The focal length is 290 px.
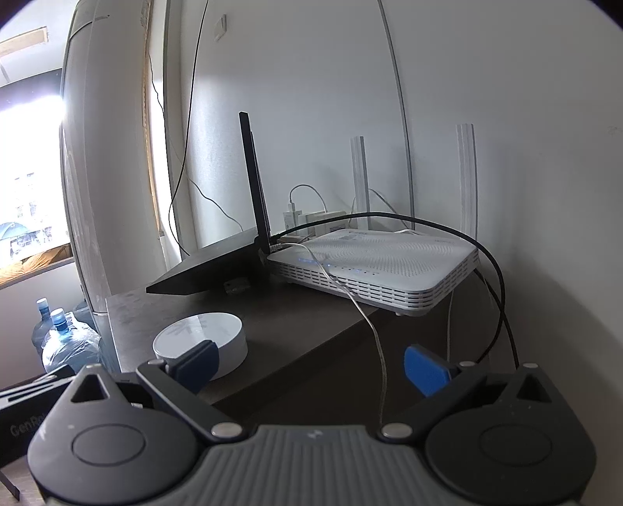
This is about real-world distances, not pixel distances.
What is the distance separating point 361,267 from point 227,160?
2.470 feet

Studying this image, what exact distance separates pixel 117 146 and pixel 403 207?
0.935 m

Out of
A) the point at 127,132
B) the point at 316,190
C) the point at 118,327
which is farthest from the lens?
the point at 127,132

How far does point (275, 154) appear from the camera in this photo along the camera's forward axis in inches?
26.58

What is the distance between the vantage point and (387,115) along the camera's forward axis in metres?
0.428

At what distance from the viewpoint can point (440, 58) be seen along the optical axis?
319 millimetres

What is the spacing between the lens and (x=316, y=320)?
0.265 meters

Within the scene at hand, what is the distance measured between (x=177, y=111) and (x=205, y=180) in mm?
448

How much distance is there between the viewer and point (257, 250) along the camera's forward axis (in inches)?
12.95

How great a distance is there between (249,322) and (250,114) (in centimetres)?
66.1

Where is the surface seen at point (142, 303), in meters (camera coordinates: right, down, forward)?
(-0.250, 0.042, 0.367)

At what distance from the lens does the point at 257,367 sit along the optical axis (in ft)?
0.662

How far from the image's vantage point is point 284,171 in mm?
670

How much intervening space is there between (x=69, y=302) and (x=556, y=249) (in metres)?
1.755

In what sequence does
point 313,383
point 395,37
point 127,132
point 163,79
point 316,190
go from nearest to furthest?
point 313,383, point 395,37, point 316,190, point 127,132, point 163,79

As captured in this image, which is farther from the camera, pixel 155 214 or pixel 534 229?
pixel 155 214

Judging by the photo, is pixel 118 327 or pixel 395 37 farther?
pixel 395 37

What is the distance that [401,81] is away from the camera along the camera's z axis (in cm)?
38.4

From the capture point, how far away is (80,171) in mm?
690

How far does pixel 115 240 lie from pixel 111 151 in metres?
0.312

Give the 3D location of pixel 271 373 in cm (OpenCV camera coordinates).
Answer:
(-3.0, 7.0, 19.4)

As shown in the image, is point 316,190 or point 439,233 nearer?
point 439,233

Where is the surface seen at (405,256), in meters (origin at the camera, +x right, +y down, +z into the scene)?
(0.100, -0.019, 0.307)
